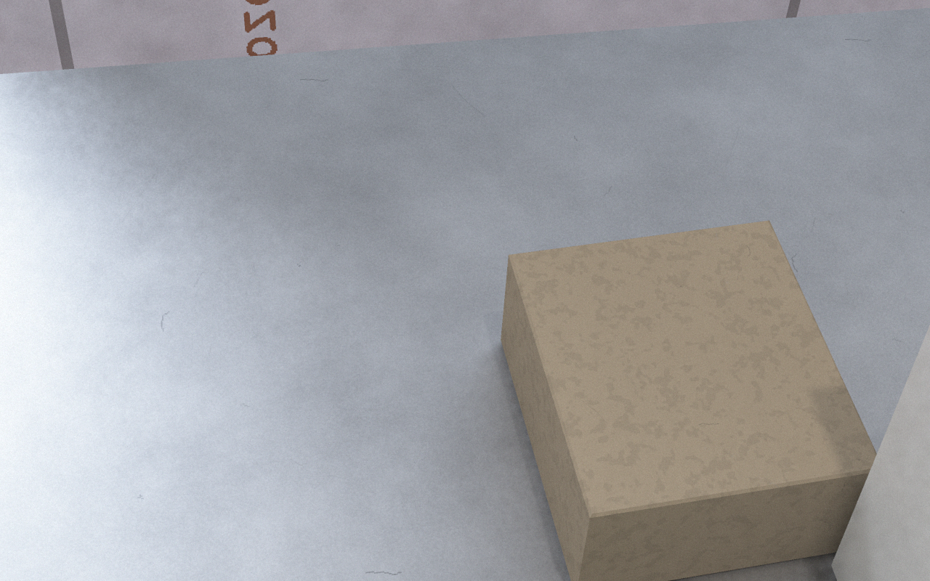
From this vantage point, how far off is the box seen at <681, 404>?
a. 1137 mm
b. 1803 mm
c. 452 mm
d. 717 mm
c
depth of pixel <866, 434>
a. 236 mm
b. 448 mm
b
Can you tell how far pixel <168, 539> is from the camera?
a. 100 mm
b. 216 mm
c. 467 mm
c
